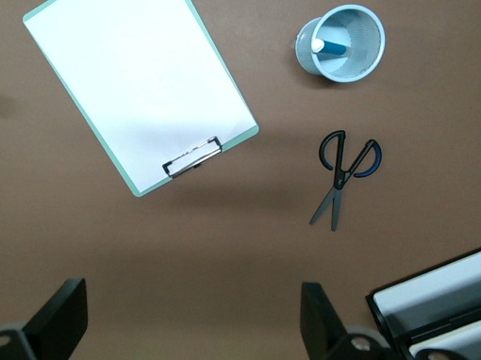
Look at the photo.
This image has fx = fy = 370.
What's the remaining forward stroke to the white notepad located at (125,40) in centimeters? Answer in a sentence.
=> The approach depth from the fingertips to the white notepad located at (125,40) is about 38.3 centimeters.
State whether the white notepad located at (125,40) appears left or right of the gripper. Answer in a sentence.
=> Relative to my fingers, the white notepad located at (125,40) is on my left.
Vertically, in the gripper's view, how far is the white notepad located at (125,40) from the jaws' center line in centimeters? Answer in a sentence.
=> The up/down move of the end effector in its own frame that lines it up with the white notepad located at (125,40) is 18.5 centimeters up.
